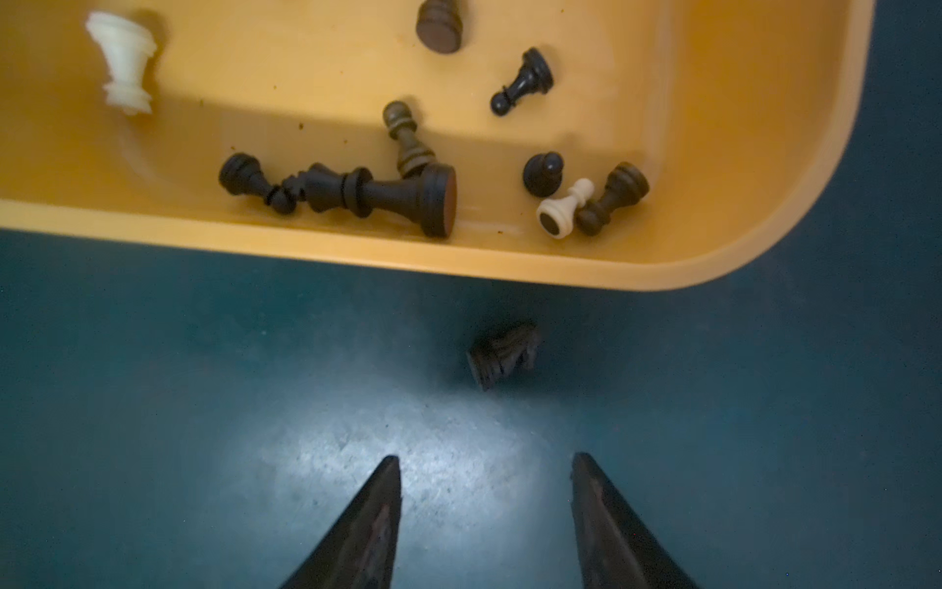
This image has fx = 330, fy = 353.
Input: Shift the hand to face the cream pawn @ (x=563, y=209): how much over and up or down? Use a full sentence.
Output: For the TCP to aim directly at the cream pawn @ (x=563, y=209), the required in-plane correction is 3.3 centimeters right and 5.7 centimeters up.
